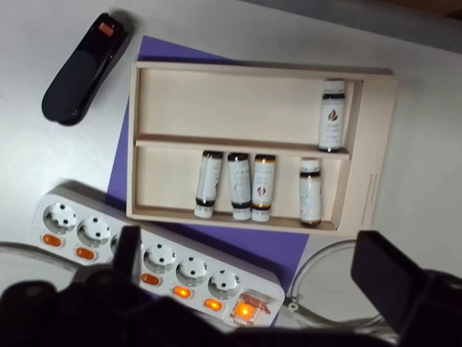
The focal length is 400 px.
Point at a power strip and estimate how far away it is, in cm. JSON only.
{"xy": [222, 286], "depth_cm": 49.6}
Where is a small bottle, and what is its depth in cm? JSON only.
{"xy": [333, 87], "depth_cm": 43.2}
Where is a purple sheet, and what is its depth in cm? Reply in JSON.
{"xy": [271, 248], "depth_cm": 50.2}
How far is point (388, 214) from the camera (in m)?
0.49
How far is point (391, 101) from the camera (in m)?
0.43
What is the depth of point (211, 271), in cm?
47.5
